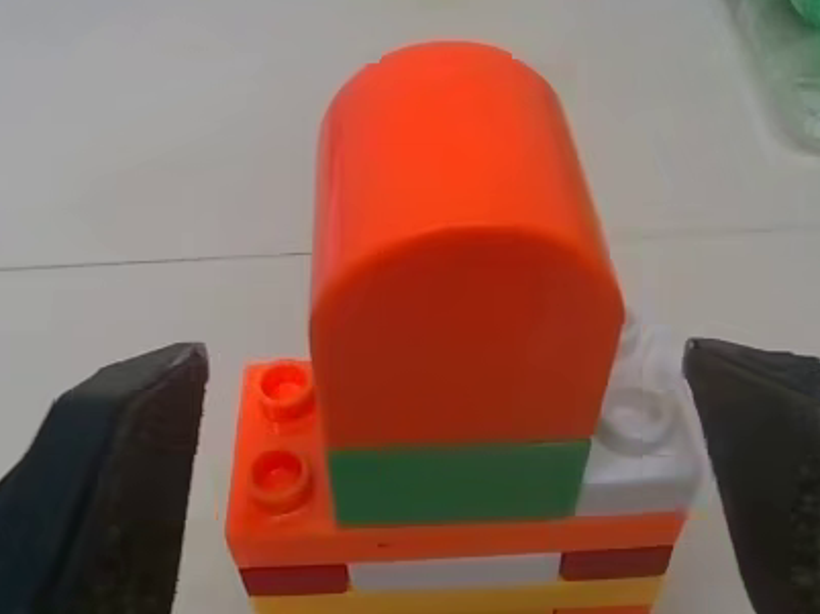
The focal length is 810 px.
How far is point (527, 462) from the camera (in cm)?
10.1
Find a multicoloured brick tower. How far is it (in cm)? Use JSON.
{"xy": [443, 515], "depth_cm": 11.0}
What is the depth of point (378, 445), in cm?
9.7
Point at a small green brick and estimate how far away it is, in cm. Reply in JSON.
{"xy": [415, 484], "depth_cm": 10.4}
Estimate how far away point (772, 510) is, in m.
0.079
